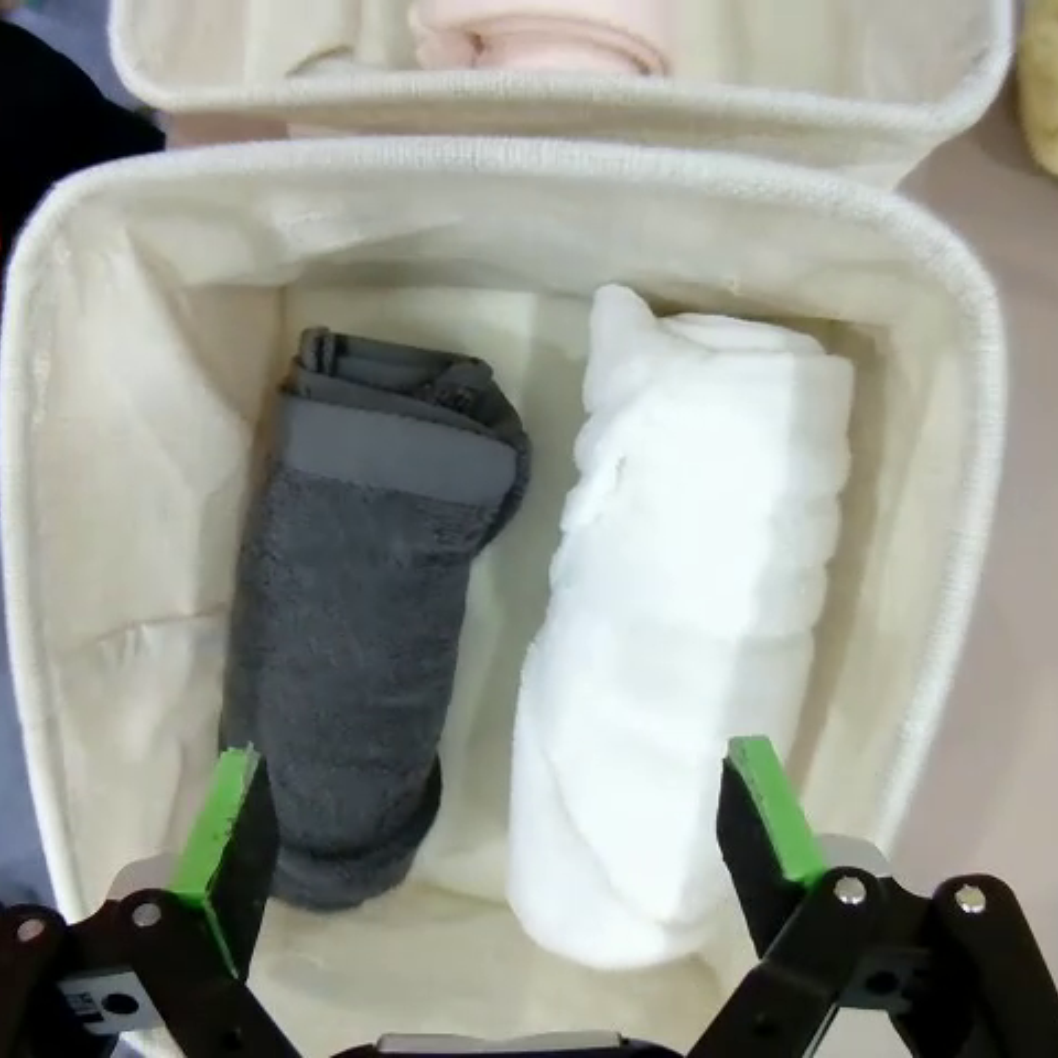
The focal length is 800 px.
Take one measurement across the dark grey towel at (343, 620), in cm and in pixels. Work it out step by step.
True size ≈ 7.3 cm
Endpoints: (237, 592), (456, 651)
Size in the image = √((456 - 237)² + (651 - 592)²) = 227 px
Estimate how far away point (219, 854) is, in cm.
10.9
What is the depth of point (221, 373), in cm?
24.4
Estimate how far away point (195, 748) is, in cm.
28.1
